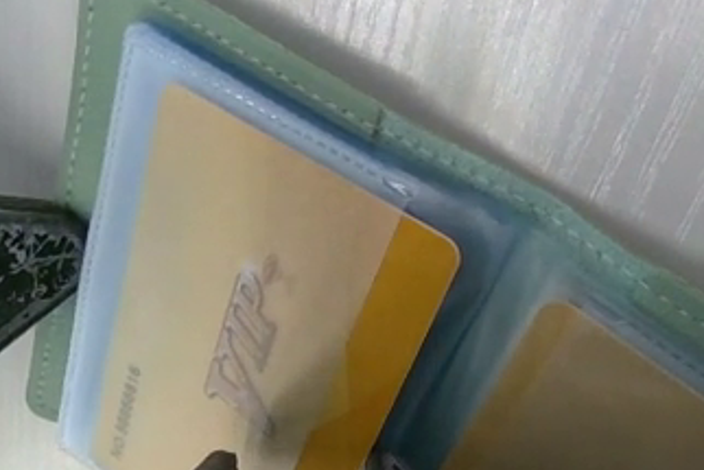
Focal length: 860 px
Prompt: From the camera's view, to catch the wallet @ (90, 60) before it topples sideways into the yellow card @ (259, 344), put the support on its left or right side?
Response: Right.

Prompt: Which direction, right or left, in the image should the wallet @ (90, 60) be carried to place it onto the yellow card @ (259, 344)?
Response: Right.

